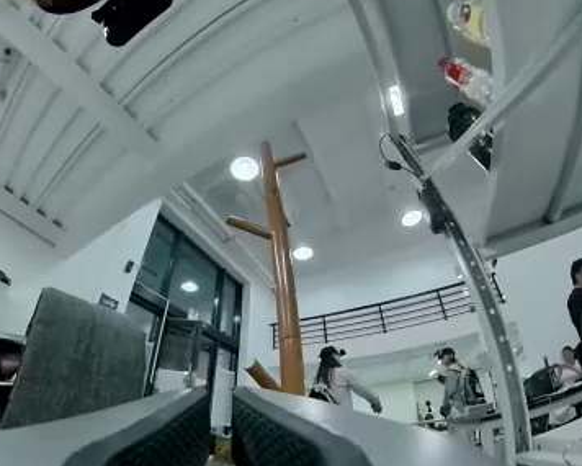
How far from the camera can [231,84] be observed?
1.492 meters

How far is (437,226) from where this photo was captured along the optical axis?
1.957 ft

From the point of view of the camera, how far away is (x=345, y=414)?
72 mm

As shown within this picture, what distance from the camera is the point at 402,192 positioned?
505.9cm

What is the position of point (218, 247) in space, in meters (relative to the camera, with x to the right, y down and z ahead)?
(-1.579, 0.312, 5.266)

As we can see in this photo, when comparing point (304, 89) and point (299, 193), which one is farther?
point (299, 193)

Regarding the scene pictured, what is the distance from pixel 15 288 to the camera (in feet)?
4.804

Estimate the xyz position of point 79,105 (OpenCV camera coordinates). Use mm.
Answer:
(-1473, -1033, 1305)

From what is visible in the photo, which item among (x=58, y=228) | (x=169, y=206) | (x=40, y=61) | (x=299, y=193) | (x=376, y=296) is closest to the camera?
(x=40, y=61)

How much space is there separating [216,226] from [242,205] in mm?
728

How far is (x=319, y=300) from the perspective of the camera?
625.4 cm

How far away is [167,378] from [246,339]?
2.406 m

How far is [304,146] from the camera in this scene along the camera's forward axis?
4154mm

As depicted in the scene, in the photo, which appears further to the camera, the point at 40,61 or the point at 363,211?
the point at 363,211

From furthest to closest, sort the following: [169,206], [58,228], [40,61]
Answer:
1. [169,206]
2. [58,228]
3. [40,61]

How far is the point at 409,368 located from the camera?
4.962 meters

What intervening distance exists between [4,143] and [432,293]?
7.083 metres

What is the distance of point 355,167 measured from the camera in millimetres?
4565

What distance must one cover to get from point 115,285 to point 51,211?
1.299m

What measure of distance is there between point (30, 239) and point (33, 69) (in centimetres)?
192.5

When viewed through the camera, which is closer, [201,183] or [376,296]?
[201,183]

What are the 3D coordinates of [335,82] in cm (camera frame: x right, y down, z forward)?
(29.3, -85.5, 138.1)

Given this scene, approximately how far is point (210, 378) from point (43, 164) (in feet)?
14.774
